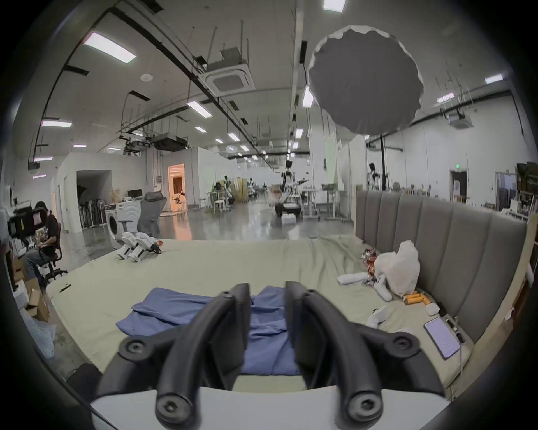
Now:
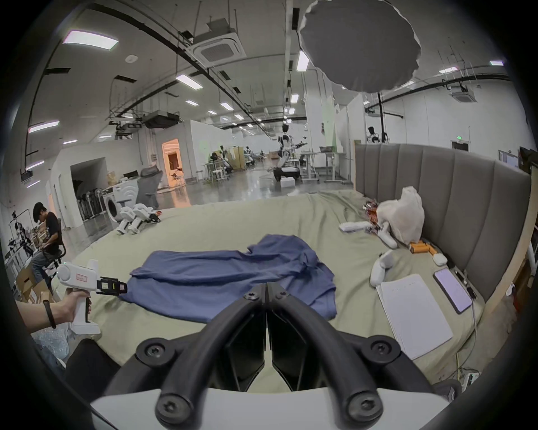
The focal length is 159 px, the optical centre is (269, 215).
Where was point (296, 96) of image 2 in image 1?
[300, 130]
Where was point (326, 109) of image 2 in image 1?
[329, 144]
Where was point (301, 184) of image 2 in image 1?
[302, 222]
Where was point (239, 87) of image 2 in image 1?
[246, 118]
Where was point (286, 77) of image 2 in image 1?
[292, 111]
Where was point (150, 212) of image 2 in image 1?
[152, 242]
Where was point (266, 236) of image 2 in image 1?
[267, 288]
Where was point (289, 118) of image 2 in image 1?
[292, 152]
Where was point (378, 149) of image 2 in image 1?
[379, 198]
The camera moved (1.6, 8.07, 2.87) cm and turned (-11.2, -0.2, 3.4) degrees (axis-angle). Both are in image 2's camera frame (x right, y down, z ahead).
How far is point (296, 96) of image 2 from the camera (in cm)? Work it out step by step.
In image 1: (300, 130)
Lens distortion: too large to triangulate
Estimated depth ≈ 550.9 cm
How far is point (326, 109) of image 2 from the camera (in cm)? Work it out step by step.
In image 1: (329, 144)
Lens distortion: too large to triangulate
Estimated depth ≈ 353.4 cm
